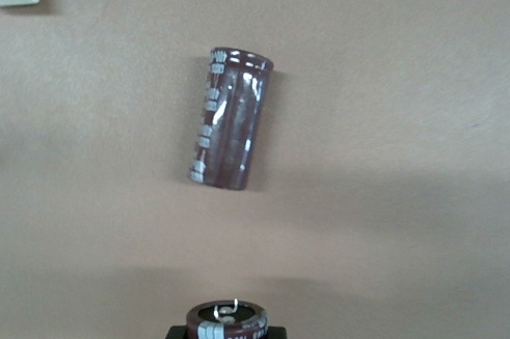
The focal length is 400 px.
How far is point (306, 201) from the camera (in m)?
0.21
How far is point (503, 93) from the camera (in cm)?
20.5
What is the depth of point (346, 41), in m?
0.20
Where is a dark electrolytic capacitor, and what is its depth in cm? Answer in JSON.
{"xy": [238, 78], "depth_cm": 17.4}
